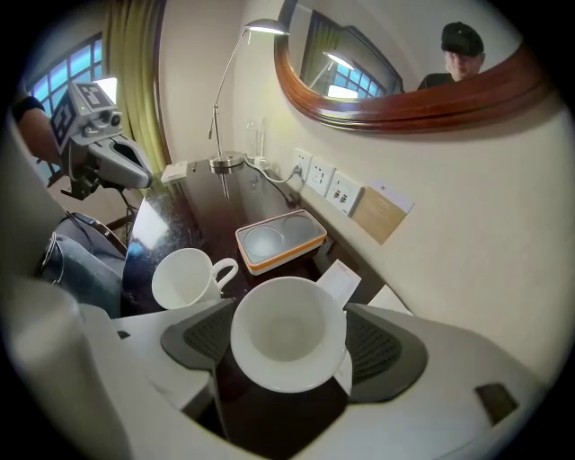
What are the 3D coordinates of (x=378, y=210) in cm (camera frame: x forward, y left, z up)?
(25.9, -19.2, 4.7)

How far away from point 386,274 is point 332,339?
28.1 centimetres

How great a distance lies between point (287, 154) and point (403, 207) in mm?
427

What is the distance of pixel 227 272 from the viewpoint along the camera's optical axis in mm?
250

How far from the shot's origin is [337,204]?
34.9 centimetres

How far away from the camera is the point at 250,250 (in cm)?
24.5

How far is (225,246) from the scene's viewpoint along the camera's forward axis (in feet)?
0.948

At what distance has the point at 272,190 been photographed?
18.97 inches

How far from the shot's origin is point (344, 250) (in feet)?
1.068

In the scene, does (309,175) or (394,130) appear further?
(309,175)

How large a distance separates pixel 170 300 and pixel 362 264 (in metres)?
0.380

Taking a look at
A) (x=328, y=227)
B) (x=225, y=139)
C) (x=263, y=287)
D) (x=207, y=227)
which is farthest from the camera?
(x=225, y=139)

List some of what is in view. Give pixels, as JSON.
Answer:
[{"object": "white cup", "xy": [287, 333]}]

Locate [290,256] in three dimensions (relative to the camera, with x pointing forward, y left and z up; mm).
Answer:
(269, -2, -49)

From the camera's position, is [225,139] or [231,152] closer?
[231,152]

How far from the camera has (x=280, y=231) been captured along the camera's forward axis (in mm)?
286

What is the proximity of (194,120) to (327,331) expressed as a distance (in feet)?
4.789

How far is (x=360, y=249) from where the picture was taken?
1.059 ft
